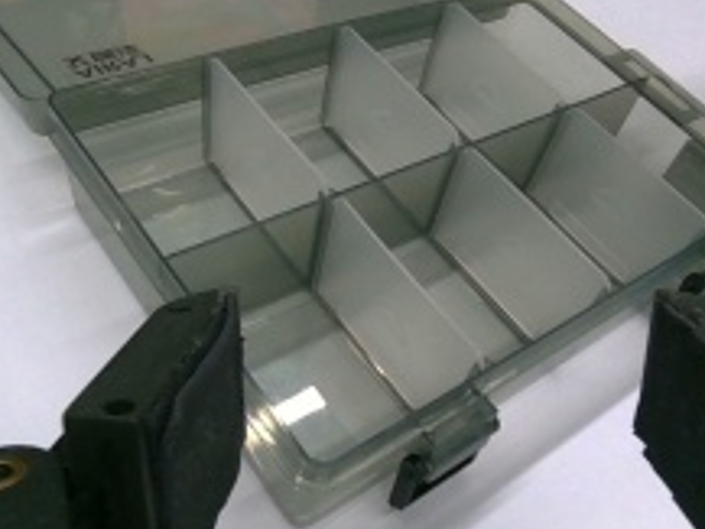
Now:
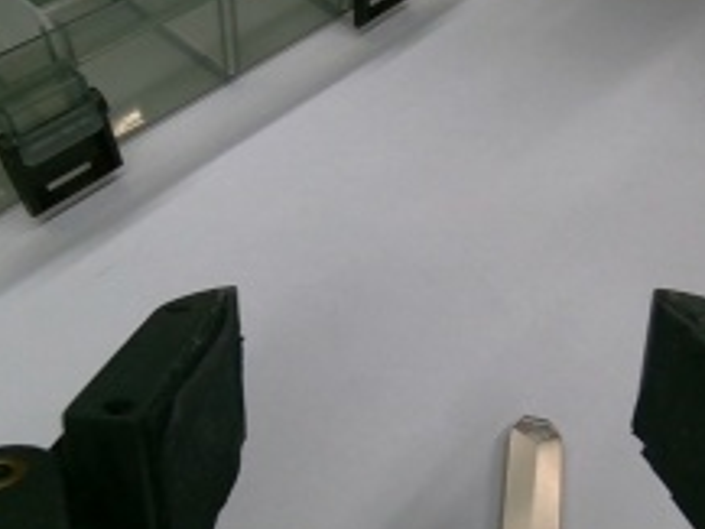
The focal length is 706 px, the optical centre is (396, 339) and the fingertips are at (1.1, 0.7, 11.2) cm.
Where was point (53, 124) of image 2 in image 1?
[461, 448]
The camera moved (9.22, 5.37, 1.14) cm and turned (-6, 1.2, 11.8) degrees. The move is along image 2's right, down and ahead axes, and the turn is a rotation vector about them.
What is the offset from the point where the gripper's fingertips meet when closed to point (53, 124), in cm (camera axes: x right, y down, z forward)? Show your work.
In image 1: (461, 448)
Lens distortion: small
With the camera's turn undone = (461, 448) rotated by (6, -1.2, -11.8) degrees = (459, 360)
Disparity in x = 459 − 53 = 406 px
Pixels from centre = 459 − 396 = 63 px
Depth = (focal length × move right − pixels from centre × move ahead) ÷ disparity = (706 × 9.22 − 63 × 1.14) ÷ 406 = (6509.32 − 71.82) ÷ 406 = 6437.5 ÷ 406 = 15.9 cm
Right of the camera = (x − centre x) × depth ÷ focal length = (53 − 396) × 15.9 ÷ 706 = -7.7 cm
Down from the camera = (y − centre y) × depth ÷ focal length = (124 − 339) × 15.9 ÷ 706 = -4.8 cm
From the fingertips = (right, down, depth) − fingertips = (-7.7, -4.8, 15.9) − (1.1, 0.7, 11.2) = (-8.8, -5.5, 4.7) cm
Is that point where the fingertips would close? no
